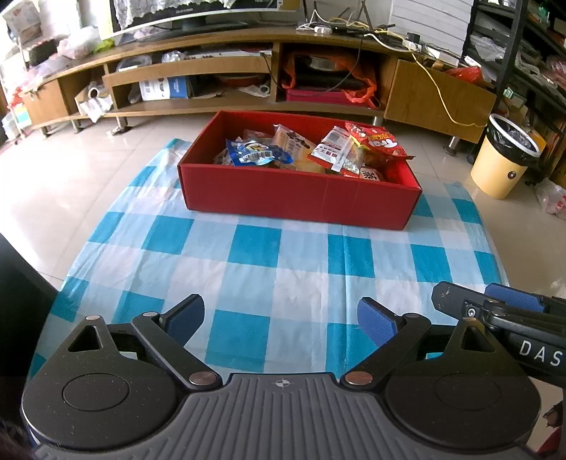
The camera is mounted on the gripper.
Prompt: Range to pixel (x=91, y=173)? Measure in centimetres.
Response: It's about 82.5 centimetres away.

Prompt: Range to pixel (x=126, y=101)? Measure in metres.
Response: The camera is 0.915 metres from pixel (x=126, y=101).

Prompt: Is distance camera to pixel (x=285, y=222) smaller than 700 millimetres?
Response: Yes.

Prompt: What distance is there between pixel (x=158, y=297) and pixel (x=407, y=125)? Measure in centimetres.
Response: Looks like 125.8 centimetres.

